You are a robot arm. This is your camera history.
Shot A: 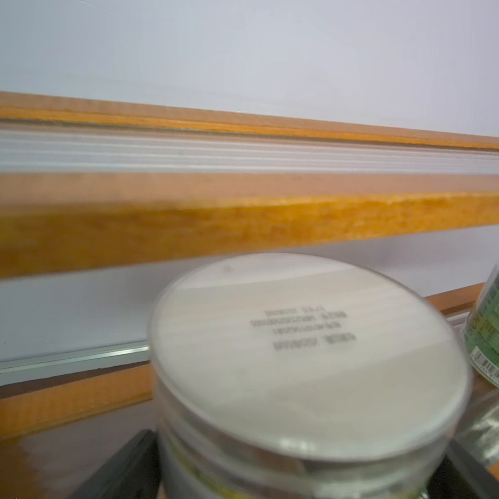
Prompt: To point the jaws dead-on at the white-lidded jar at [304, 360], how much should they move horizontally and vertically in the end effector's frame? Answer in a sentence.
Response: Lining up the fingers on the white-lidded jar at [304, 360] means moving them 0.4 cm right and 3.3 cm up.

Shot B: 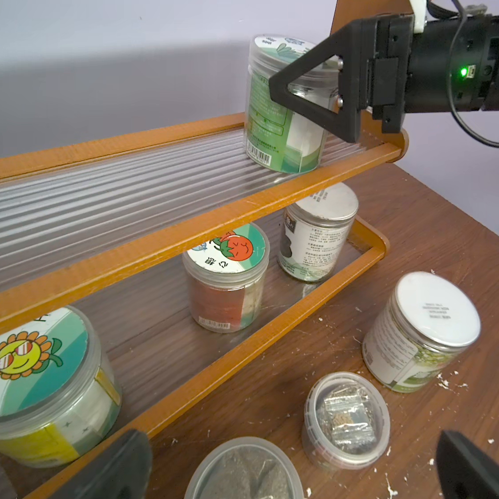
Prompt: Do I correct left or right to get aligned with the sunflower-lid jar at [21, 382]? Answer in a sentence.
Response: Compared with the jaws, the sunflower-lid jar at [21, 382] is off to the left.

